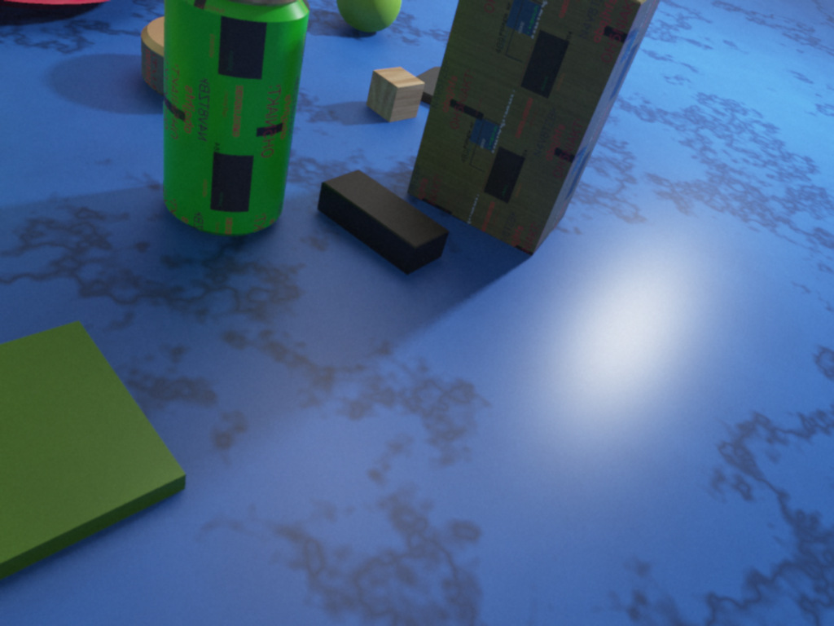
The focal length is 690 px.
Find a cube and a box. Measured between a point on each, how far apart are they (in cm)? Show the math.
Cube: pixel (394, 94), depth ≈ 52.0 cm
Box: pixel (382, 221), depth ≈ 39.2 cm
Offset in the image plane ≈ 11.2 cm
Depth offset = 52.0 - 39.2 = 12.8 cm
Distance = √(offset in the image plane² + depth offset²) = √(11.2² + 12.8²) = 17.0 cm
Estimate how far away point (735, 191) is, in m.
0.594
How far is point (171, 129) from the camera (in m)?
0.345
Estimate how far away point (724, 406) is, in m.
0.375
